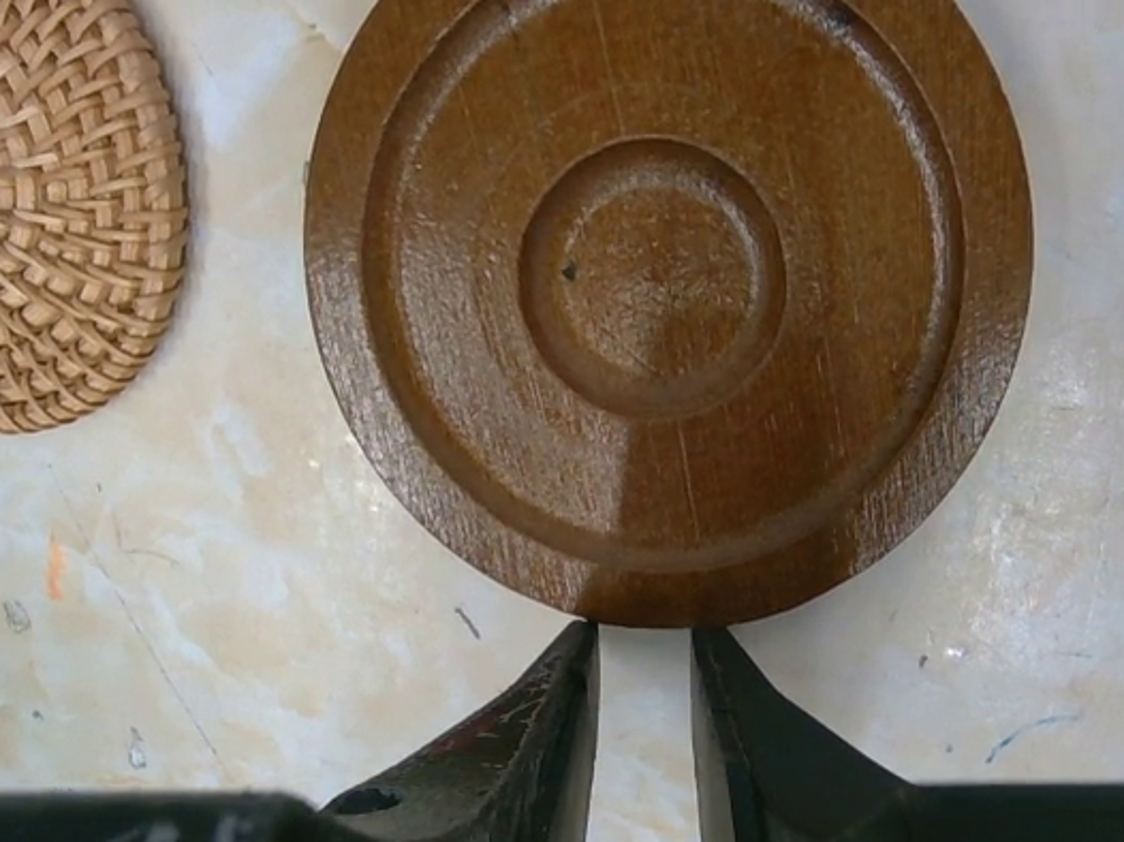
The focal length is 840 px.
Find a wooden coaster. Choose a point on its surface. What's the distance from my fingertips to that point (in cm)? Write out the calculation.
Where the fingertips would meet: at (645, 631), depth ≈ 14.9 cm
Wooden coaster: at (669, 270), depth ≈ 12.6 cm
Ahead = object depth - fingertip depth = 12.6 - 14.9 = -2.3 cm
Right of the fingertips ≈ 0.4 cm
Down from the fingertips ≈ -5.7 cm
Distance = √(ahead² + right² + down²) = √((-2.3)² + 0.4² + (-5.7)²) = 6.2 cm
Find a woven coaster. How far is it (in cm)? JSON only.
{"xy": [84, 191], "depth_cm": 13.9}
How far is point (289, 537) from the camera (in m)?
0.16
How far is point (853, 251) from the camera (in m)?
0.12
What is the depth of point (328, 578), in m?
0.16
